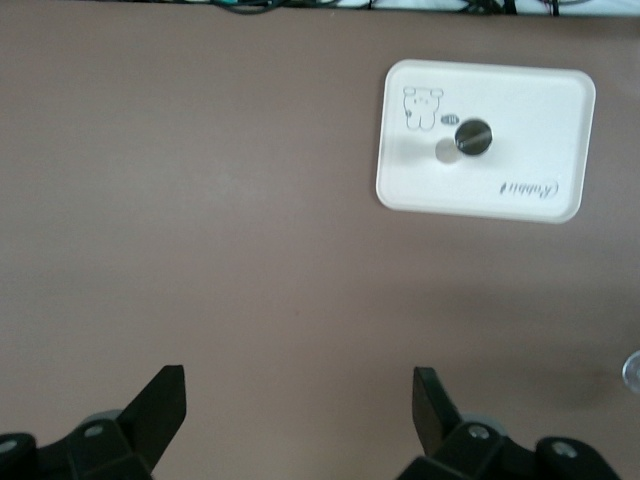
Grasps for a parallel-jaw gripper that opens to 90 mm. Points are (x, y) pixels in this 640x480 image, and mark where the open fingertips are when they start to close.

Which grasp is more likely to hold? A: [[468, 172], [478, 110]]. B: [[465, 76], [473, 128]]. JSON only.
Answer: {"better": "A", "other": "finger_hits_object"}

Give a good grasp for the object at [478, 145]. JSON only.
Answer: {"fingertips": [[457, 119], [479, 163]]}

